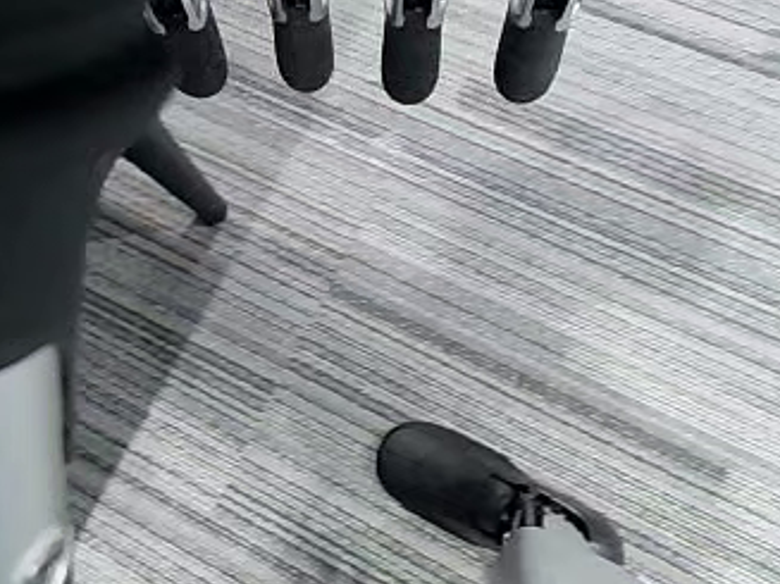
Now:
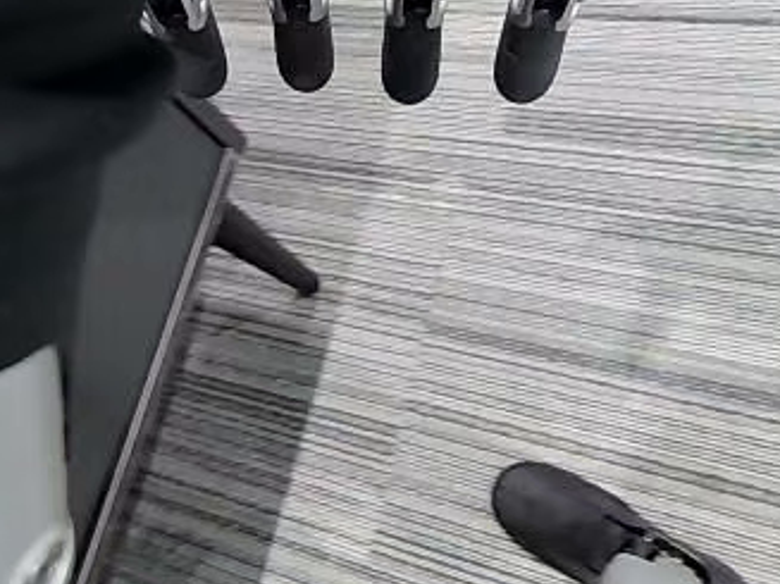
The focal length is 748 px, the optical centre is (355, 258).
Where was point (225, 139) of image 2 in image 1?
hidden
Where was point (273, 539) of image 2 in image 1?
[114, 472]
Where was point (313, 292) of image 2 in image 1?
[217, 221]
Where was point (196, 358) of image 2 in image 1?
hidden
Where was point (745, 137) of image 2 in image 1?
[688, 173]
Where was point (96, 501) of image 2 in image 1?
out of view
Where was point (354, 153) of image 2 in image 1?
hidden
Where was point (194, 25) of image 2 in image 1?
on the gripper
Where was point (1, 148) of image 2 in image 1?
on the gripper
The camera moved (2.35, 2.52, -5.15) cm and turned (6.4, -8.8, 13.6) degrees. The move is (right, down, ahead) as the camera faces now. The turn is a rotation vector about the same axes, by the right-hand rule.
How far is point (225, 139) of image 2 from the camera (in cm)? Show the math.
Match in image 1: hidden, so can't triangulate
Depth ≈ 50.4 cm
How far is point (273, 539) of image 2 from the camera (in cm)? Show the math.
Match in image 1: (114, 472)
Lens distortion: small
Corrected for the turn = (114, 472) rotated by (-6.4, 8.8, -13.6) degrees = (294, 595)
Parallax in y = 595 - 539 = 56 px
Pixels from centre = 595 - 258 = 337 px
Depth = (focal length · move down - pixels from centre · move ahead) / parallax = (748 · 2.52 - 337 · (-5.15)) / 56 = (1884.96 - (-1735.55)) / 56 = 3620.51 / 56 = 64.7 cm
